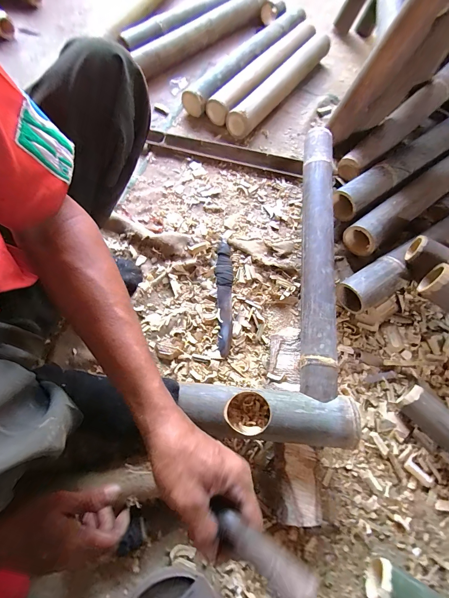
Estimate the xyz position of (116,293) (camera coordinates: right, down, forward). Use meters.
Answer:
(-0.114, -0.006, 0.305)

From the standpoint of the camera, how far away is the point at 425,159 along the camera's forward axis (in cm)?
74.7

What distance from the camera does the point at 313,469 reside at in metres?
0.495

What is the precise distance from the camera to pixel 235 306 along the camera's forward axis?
64.7cm

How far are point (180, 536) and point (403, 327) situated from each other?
59.9 centimetres

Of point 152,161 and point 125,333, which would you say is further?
point 152,161

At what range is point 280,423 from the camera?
0.460 metres

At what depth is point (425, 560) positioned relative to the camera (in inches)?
19.77

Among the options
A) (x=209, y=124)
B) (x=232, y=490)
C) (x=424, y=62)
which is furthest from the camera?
(x=209, y=124)

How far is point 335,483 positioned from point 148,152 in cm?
87.2

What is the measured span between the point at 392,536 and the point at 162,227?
76.5 centimetres

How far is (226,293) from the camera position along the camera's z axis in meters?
0.640

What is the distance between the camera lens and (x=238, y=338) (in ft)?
2.045

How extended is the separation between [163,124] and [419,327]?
2.746ft

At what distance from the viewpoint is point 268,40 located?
35.24 inches

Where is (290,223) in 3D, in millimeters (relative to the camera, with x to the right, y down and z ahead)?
(166, -191, 730)

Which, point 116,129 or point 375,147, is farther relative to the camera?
point 375,147

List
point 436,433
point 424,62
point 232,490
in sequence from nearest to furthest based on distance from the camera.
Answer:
point 232,490
point 436,433
point 424,62

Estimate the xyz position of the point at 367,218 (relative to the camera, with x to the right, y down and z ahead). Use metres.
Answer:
(0.318, -0.180, 0.646)

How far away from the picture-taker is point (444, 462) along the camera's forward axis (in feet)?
1.802

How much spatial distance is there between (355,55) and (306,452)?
4.068ft

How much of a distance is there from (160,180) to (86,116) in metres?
0.384

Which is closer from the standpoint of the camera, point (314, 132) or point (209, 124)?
point (314, 132)
